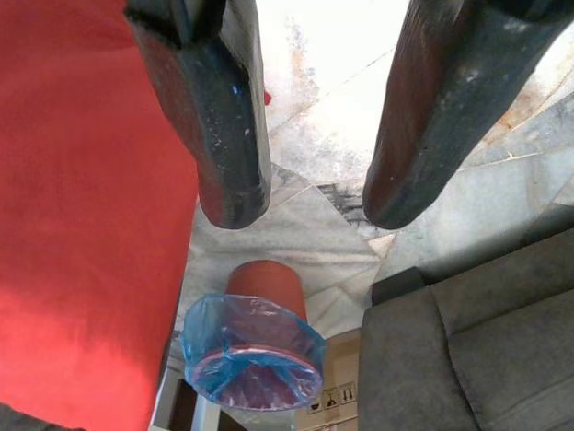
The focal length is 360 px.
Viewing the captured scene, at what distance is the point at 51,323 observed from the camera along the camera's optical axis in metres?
0.239

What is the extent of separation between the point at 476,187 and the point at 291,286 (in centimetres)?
46.4

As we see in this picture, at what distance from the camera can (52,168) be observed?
10.57 inches

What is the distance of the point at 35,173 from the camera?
0.256m

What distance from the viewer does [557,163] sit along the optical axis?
714 millimetres

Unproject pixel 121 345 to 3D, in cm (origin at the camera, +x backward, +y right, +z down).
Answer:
(-27.1, -12.4, 9.8)

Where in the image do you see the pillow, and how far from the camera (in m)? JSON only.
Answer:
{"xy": [84, 224], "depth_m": 0.273}

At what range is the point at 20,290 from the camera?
0.749ft

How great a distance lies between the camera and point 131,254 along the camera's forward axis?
0.296 m

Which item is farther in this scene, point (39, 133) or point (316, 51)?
point (316, 51)

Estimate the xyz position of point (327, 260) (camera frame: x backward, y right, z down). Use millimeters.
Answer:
(-897, 98, 111)

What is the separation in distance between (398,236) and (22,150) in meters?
0.743

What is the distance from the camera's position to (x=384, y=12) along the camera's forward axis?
550 millimetres

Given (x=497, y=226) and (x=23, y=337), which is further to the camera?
(x=497, y=226)

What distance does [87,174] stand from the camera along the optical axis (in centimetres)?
29.2

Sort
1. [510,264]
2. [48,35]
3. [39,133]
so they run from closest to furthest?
[39,133] < [48,35] < [510,264]

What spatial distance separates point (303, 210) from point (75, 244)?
1.878 ft

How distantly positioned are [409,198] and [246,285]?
0.774m
